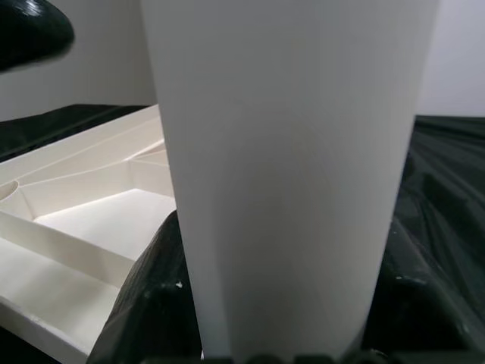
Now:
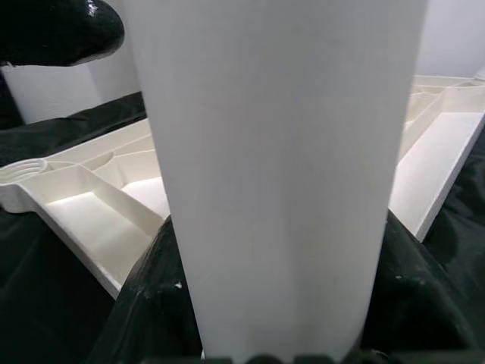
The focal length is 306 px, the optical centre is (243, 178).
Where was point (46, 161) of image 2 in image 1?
out of view
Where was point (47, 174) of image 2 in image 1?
out of view
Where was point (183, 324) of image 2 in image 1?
on the gripper
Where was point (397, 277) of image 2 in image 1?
on the gripper
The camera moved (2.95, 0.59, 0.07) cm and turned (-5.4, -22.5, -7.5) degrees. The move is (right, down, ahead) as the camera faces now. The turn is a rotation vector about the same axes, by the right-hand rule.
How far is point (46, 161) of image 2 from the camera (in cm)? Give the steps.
Same point in image 1: out of view, so can't triangulate
Depth: about 25.5 cm
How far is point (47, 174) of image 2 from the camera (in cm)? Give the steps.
Same point in image 1: out of view, so can't triangulate
Depth: about 23.9 cm
